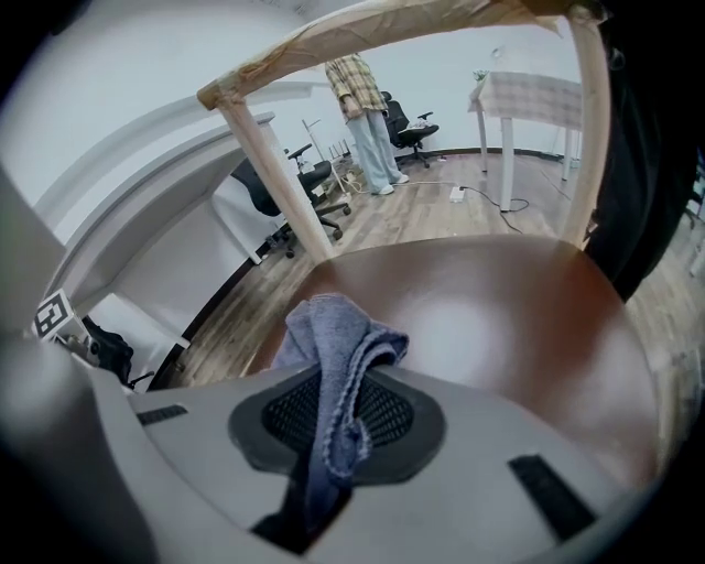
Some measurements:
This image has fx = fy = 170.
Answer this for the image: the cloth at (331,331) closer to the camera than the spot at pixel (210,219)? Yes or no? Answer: Yes.
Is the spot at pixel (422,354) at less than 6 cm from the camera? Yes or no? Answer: No.
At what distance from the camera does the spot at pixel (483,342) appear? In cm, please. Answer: 9.1 cm or so.
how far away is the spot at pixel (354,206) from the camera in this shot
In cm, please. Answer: I'd estimate 146.9 cm.
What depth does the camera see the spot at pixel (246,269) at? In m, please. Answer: Estimated at 1.359 m.
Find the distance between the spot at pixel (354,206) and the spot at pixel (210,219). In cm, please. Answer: Roughly 121.8 cm in a straight line.
